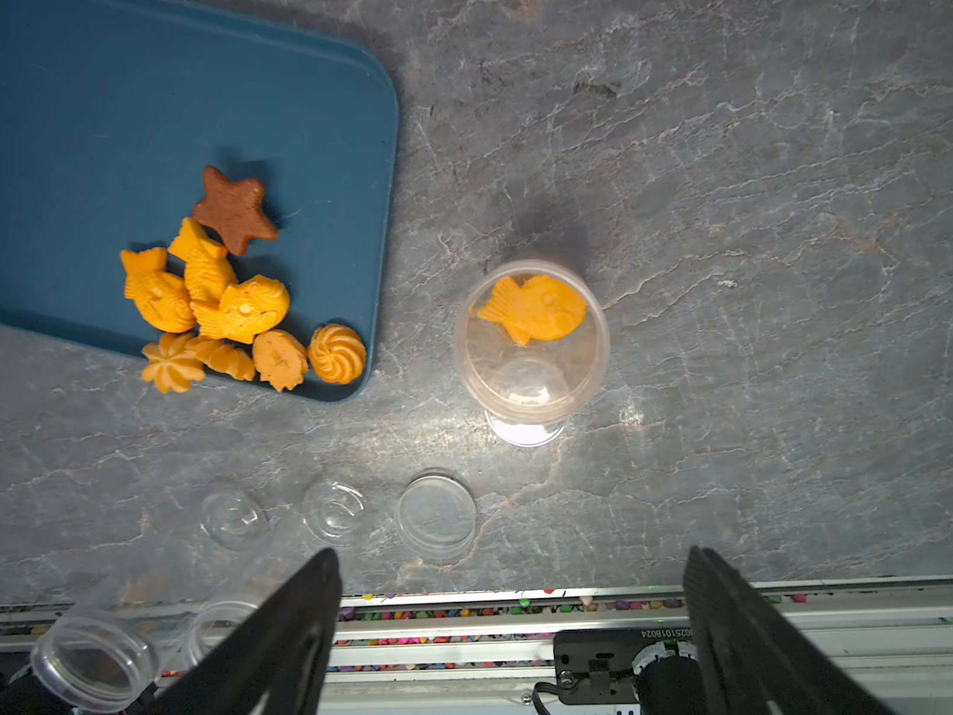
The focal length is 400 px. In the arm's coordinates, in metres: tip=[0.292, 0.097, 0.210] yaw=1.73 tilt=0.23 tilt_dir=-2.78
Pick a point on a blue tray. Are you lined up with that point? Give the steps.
Blue tray: at (93, 100)
Spot straight below the gripper: (527, 353)
Offset right in the picture ~ -0.288 m
Offset up in the picture ~ 0.158 m
Picture right, in the arm's axes = (cos(yaw), sin(yaw)) = (cos(1.73), sin(1.73)) = (-0.159, 0.987)
Picture up, in the arm's axes = (-sin(yaw), cos(yaw)) = (-0.987, -0.159)
Move = offset right * picture right + offset up * picture up = -0.288 * (-0.159, 0.987) + 0.158 * (-0.987, -0.159) = (-0.110, -0.309) m
New position = tip + move = (0.292, 0.097) + (-0.110, -0.309) = (0.182, -0.212) m
Distance to move = sqrt((-0.110)**2 + (-0.309)**2) = 0.328 m
Lined up (within 0.02 m)? 0.328 >= 0.02, so no
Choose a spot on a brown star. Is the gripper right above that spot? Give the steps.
Brown star: at (227, 210)
Spot straight below the gripper: (527, 353)
Offset right in the picture ~ -0.194 m
Offset up in the picture ~ 0.092 m
Picture right, in the arm's axes = (cos(yaw), sin(yaw)) = (cos(1.73), sin(1.73)) = (-0.159, 0.987)
Picture up, in the arm's axes = (-sin(yaw), cos(yaw)) = (-0.987, -0.159)
Move = offset right * picture right + offset up * picture up = -0.194 * (-0.159, 0.987) + 0.092 * (-0.987, -0.159) = (-0.060, -0.206) m
New position = tip + move = (0.292, 0.097) + (-0.060, -0.206) = (0.232, -0.109) m
Distance to move = sqrt((-0.060)**2 + (-0.206)**2) = 0.215 m
Lined up (within 0.02 m)? 0.215 >= 0.02, so no
